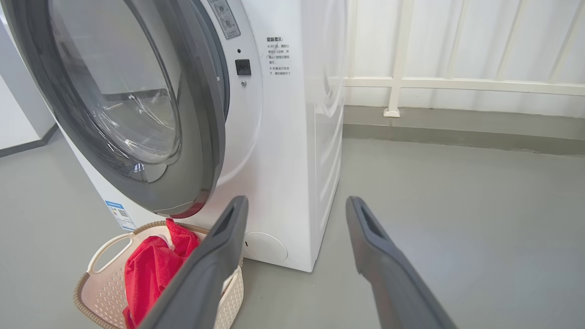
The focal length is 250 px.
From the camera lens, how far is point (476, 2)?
2.674ft

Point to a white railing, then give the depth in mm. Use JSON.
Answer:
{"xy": [471, 83], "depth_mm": 915}

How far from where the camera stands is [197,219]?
0.540 metres

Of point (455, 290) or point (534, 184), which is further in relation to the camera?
point (534, 184)

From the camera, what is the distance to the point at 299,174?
39.2 centimetres

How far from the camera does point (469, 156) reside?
0.889 metres

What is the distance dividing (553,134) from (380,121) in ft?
1.967

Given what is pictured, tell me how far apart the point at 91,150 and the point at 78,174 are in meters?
0.750

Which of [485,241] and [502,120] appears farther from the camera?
[502,120]

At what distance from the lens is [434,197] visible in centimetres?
72.4

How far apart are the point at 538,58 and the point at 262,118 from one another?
109.2 cm

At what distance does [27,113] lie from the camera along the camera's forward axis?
44.36 inches

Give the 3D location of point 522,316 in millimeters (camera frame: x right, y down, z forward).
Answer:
(417, 276, 432)

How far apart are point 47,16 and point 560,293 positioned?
3.400 feet

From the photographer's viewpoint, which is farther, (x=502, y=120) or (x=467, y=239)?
(x=502, y=120)

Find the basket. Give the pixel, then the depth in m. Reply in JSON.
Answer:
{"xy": [103, 289], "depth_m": 0.456}

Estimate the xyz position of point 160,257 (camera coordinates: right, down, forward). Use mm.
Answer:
(-225, 159, 414)

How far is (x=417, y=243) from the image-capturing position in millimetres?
592

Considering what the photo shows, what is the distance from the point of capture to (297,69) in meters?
0.307
